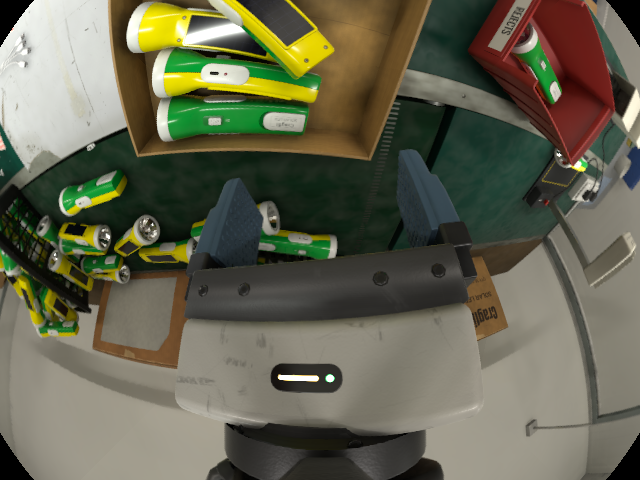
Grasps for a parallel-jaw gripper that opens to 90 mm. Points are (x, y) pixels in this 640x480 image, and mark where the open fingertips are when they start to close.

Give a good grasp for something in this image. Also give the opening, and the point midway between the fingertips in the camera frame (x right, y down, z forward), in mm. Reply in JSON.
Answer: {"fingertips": [[86, 171], [105, 202]], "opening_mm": 81, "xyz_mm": [-401, -93, 253]}

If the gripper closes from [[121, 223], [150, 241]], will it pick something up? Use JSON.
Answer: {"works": true}

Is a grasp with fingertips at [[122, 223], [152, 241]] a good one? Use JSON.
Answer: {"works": true}

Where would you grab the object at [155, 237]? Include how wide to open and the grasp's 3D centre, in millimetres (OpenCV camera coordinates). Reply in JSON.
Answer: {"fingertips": [[119, 225], [144, 245]], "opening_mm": 82, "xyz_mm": [-424, -9, 384]}

